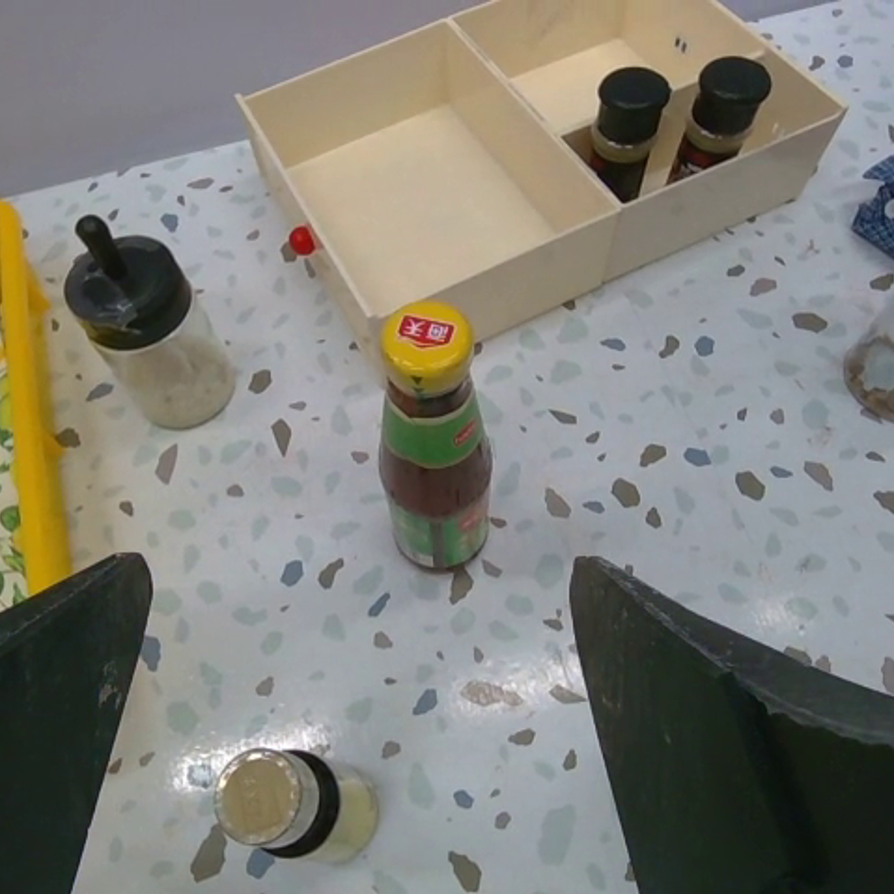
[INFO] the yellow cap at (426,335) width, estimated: 3.1 centimetres.
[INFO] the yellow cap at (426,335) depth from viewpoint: 25.3 centimetres.
